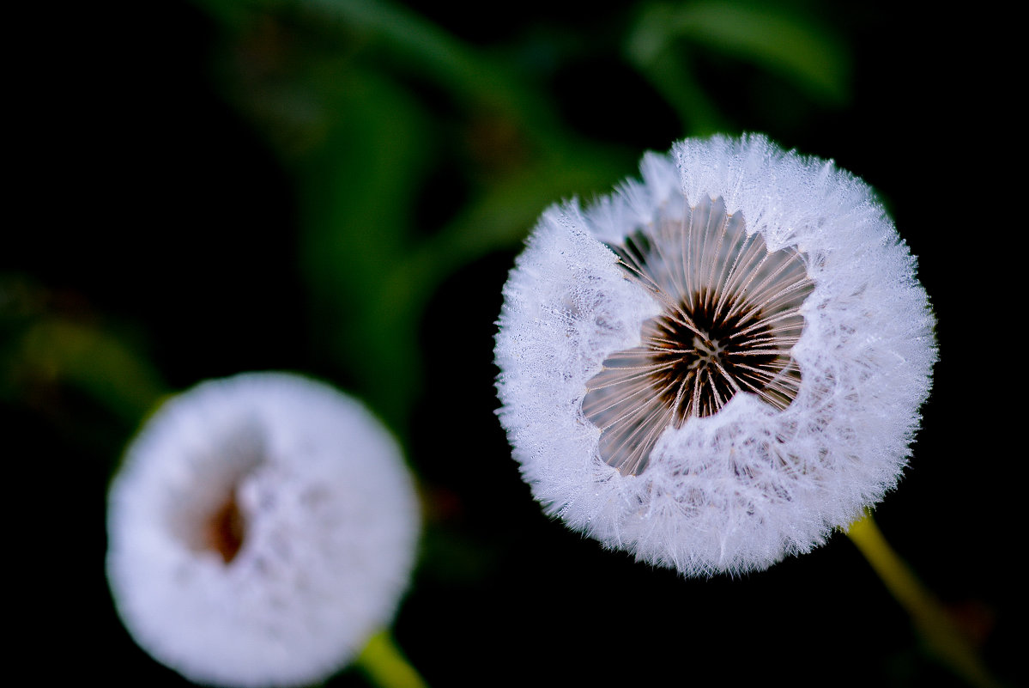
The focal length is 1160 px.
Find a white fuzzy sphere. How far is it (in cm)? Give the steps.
Location: (746, 442)
Edge pixels: (515, 451), (919, 284)
Apparent size = sqrt((919 - 515)**2 + (451 - 284)**2) = 437 px
Actual size ~ 4.0 cm
Distance = focal length * actual size / apparent size = 1160 * 4.0 / 437 = 10.6 cm
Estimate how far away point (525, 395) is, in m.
0.109
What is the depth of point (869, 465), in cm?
10.4
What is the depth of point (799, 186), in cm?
10.6
